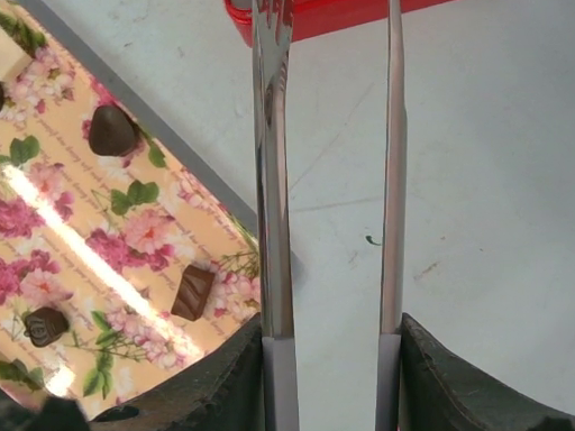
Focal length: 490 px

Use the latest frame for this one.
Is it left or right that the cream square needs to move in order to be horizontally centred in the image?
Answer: Right.
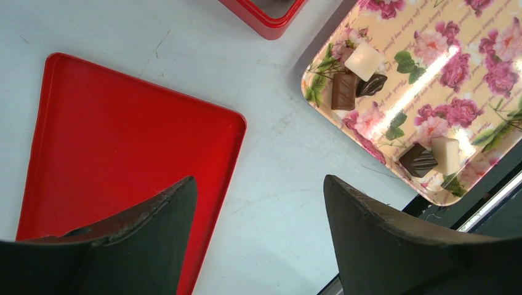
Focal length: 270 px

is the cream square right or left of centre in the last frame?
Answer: Right.
